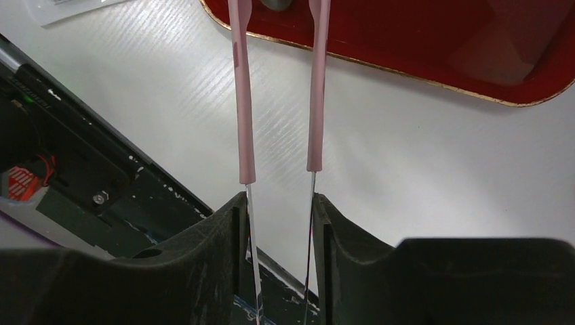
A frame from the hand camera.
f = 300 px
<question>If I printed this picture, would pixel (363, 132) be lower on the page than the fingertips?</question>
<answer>No</answer>
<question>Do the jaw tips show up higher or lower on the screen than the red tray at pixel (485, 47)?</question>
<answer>Lower</answer>
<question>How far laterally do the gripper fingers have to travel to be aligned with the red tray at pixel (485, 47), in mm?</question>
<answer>Right by 132 mm</answer>
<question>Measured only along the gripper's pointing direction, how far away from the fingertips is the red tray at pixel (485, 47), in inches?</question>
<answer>About 3.9 in</answer>
